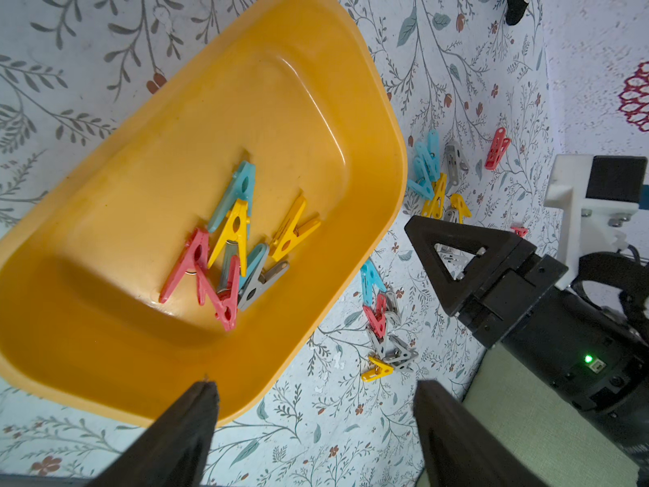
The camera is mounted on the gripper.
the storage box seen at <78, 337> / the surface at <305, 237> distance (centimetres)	16.2
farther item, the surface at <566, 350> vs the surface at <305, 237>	surface at <305, 237>
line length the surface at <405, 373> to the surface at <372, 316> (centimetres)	16.9
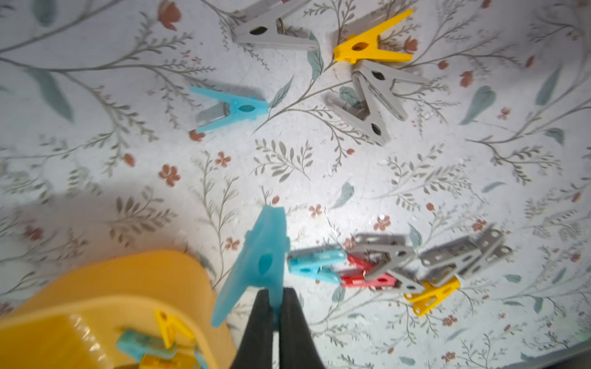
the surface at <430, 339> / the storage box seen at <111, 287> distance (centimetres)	34.9
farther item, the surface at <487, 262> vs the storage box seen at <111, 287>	surface at <487, 262>
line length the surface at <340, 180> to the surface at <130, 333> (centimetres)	25.2
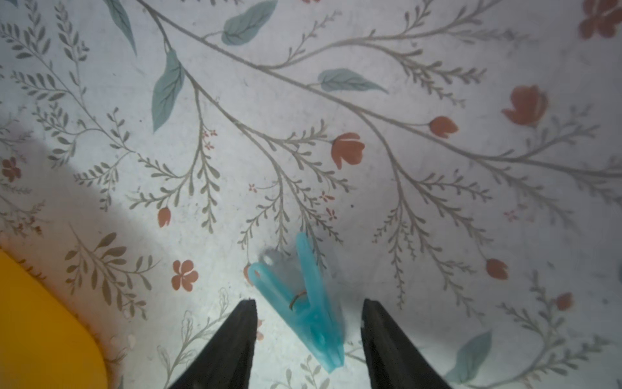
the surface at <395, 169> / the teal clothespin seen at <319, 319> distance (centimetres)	7.3
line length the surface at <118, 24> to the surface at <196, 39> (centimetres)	4.8
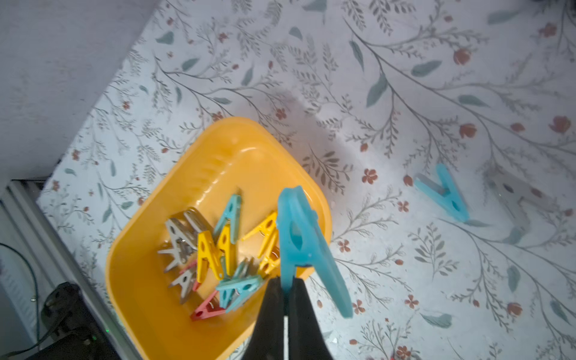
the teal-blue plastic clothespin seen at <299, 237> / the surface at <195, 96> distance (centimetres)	27.6
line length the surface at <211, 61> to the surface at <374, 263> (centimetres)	32.2
